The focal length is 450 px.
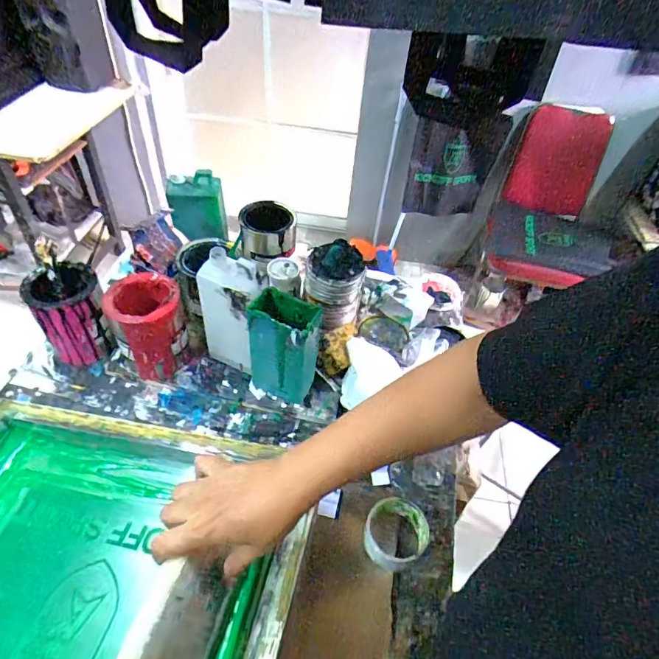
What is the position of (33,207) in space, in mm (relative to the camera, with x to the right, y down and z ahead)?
(-1197, -494, 1807)

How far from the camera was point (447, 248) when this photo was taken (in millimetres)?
2477

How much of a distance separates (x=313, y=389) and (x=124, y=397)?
31.4 centimetres

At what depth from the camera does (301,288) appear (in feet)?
2.890

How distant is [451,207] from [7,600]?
2081 millimetres

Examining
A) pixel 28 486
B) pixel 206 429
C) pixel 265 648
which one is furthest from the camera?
pixel 206 429

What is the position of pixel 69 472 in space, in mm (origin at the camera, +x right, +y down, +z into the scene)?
(-363, 200, 624)

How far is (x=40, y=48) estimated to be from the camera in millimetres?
1577

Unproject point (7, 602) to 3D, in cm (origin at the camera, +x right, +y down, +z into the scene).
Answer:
(-37.0, 31.4, 51.3)

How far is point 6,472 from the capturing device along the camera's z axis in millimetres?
627

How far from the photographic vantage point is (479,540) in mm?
1497

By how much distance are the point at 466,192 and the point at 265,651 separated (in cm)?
202.6

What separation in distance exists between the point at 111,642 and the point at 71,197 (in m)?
1.950

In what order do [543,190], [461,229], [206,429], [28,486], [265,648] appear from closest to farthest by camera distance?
[265,648] < [28,486] < [206,429] < [543,190] < [461,229]

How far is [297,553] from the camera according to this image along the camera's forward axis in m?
0.507

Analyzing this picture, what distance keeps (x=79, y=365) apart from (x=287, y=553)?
1.636 ft

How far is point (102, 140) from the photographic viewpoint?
1.988 metres

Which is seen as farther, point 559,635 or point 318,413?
point 318,413

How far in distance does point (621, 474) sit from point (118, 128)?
2235 millimetres

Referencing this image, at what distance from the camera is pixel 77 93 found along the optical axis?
1793mm

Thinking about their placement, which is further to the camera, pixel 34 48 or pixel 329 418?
pixel 34 48

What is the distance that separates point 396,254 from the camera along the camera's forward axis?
2.395m

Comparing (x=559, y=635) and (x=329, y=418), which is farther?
(x=329, y=418)
